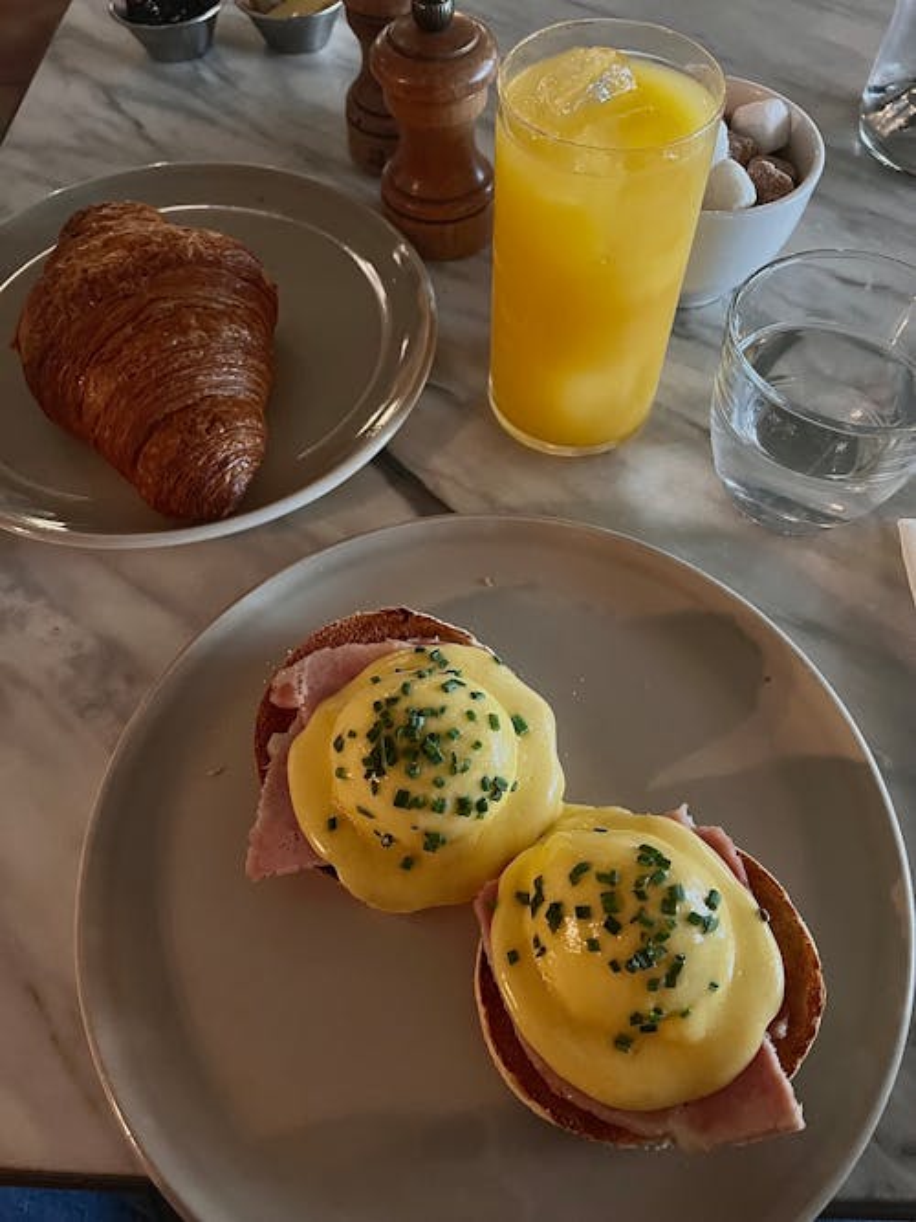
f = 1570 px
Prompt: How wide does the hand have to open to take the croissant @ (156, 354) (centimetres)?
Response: Something like 8.9 centimetres.

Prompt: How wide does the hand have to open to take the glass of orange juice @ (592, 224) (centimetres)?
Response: Something like 6.2 centimetres.

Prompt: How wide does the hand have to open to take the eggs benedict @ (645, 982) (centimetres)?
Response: Something like 8.8 centimetres.

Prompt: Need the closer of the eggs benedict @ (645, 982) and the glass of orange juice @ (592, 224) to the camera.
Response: Closer: the eggs benedict

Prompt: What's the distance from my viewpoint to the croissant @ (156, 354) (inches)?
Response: 21.3 inches or so.

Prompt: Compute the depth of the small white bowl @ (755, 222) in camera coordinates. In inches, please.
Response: That's 22.0 inches.

